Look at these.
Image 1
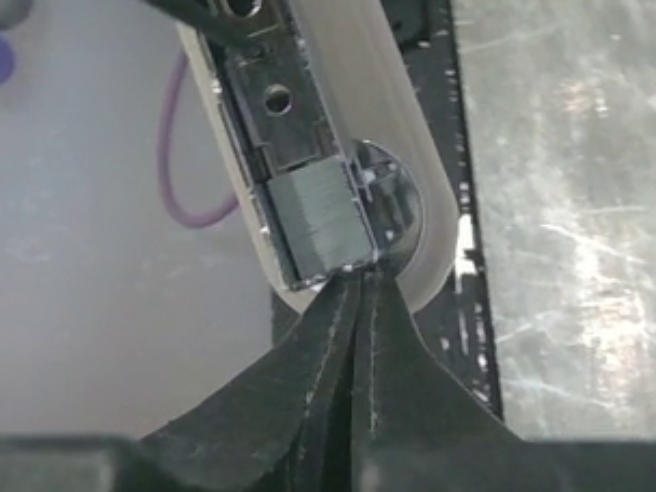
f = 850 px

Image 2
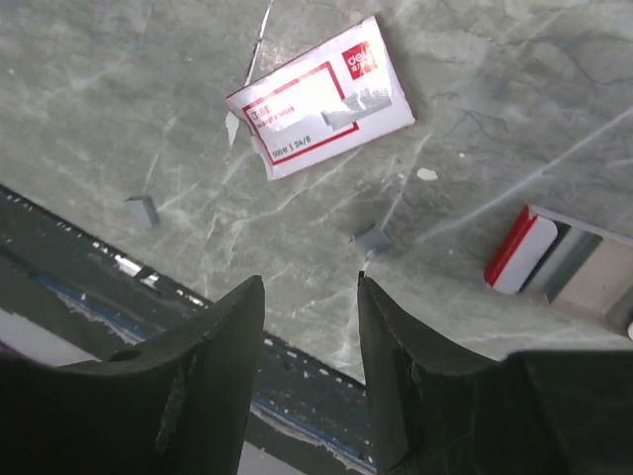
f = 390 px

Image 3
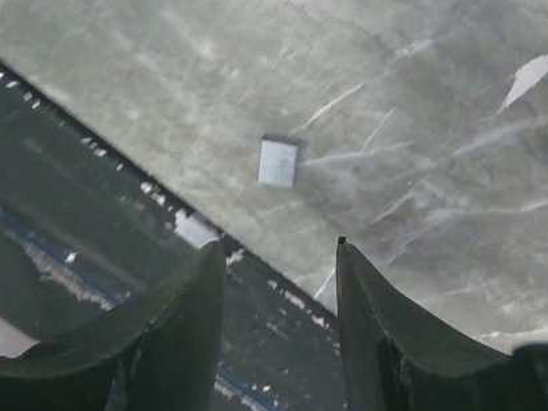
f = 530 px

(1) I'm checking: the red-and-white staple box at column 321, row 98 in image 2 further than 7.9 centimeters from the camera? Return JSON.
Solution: {"result": true}
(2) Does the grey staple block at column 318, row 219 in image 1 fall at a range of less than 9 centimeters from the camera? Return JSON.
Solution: {"result": false}
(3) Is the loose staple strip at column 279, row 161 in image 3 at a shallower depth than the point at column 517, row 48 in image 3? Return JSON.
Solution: {"result": false}
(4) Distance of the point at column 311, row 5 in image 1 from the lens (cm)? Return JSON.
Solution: {"result_cm": 14.5}
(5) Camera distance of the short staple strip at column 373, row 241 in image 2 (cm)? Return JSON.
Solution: {"result_cm": 18.4}
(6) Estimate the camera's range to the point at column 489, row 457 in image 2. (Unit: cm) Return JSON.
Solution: {"result_cm": 3.9}
